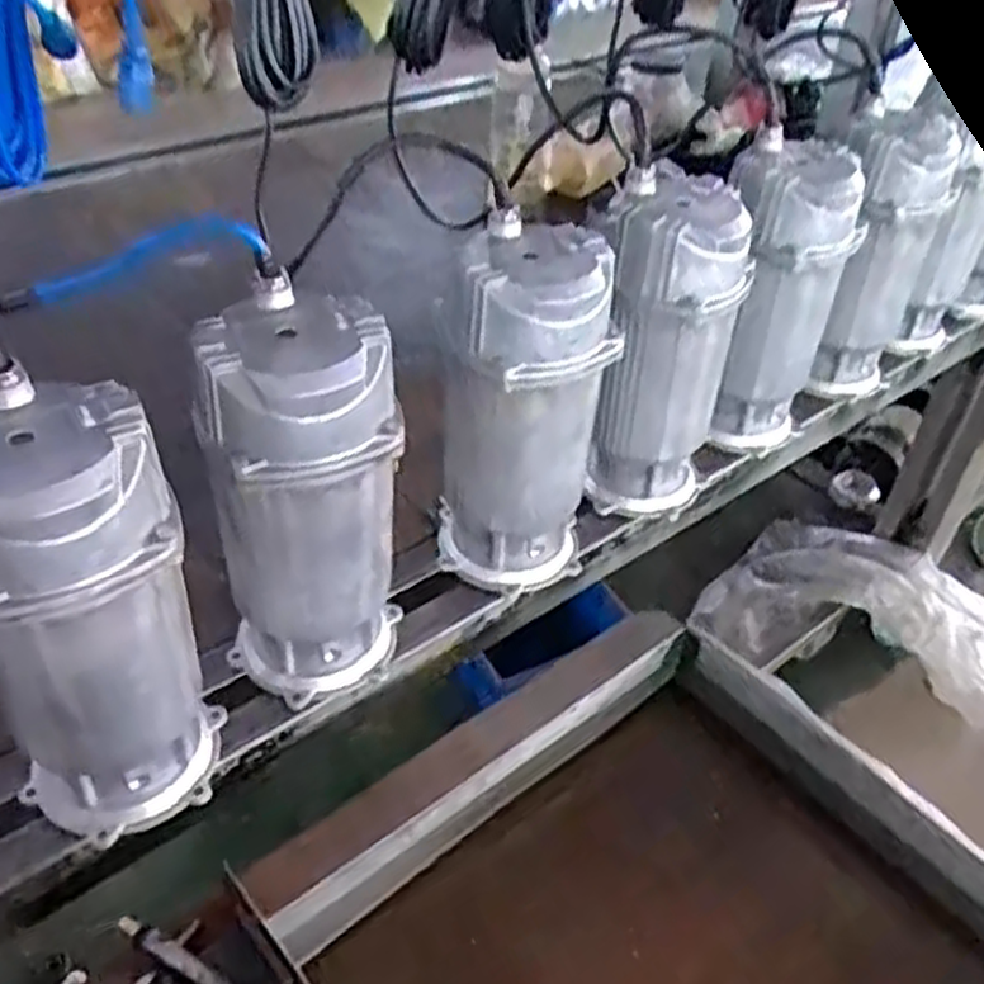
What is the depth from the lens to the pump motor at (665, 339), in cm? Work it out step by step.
Edge pixels: (669, 161), (663, 512)
Real span across the line of sight ≈ 31.7 cm
Apparent span = √((669 - 663)² + (512 - 161)²) = 351 px
Focal length ≈ 980 px
Depth = focal length · real span / apparent span = 980 · 31.7 / 351 = 88.5 cm
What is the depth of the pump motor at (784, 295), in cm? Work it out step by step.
Edge pixels: (774, 129), (748, 450)
Real span across the line of sight ≈ 31.8 cm
Apparent span = √((774 - 748)² + (450 - 129)²) = 322 px
Depth = focal length · real span / apparent span = 980 · 31.8 / 322 = 96.8 cm
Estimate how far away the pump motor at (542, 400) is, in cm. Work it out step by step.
Edge pixels: (513, 210), (513, 588)
Real span across the line of sight ≈ 30.9 cm
Apparent span = 588 - 210 = 378 px
Depth = focal length · real span / apparent span = 980 · 30.9 / 378 = 80.1 cm
